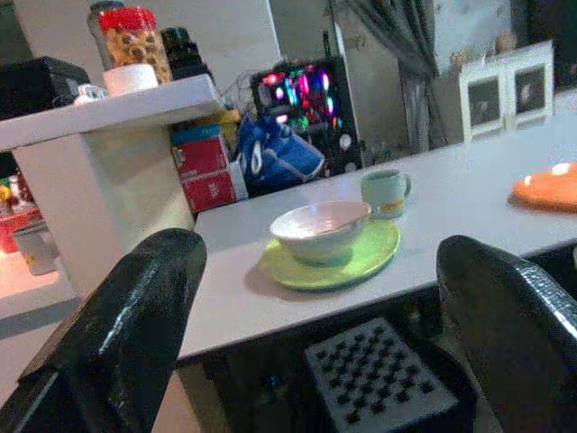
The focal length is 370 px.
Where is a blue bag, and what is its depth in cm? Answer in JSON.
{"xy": [275, 159], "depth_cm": 115.9}
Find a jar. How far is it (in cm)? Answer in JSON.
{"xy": [136, 41], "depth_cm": 62.7}
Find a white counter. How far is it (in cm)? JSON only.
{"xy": [109, 108], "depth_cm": 50.6}
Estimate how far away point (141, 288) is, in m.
0.07
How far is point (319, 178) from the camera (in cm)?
120.8
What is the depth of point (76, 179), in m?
0.51
